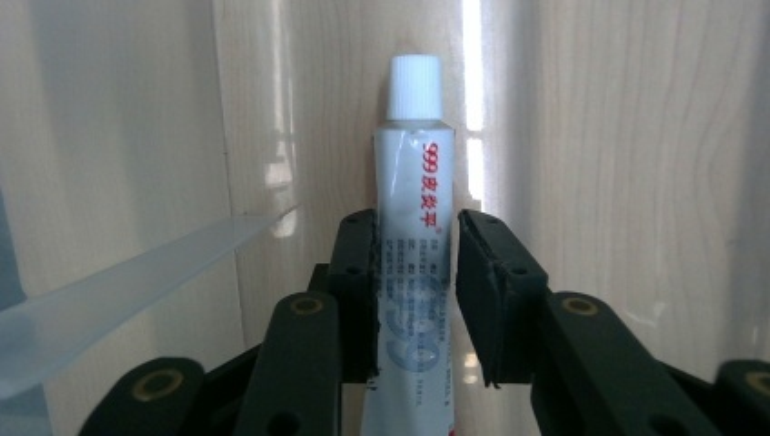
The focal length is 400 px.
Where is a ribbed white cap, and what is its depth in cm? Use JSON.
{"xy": [414, 68], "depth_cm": 8.8}
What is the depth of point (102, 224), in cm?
12.6
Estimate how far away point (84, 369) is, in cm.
13.5
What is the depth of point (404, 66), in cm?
8.8
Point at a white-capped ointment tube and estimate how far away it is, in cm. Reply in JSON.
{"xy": [409, 404], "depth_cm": 9.2}
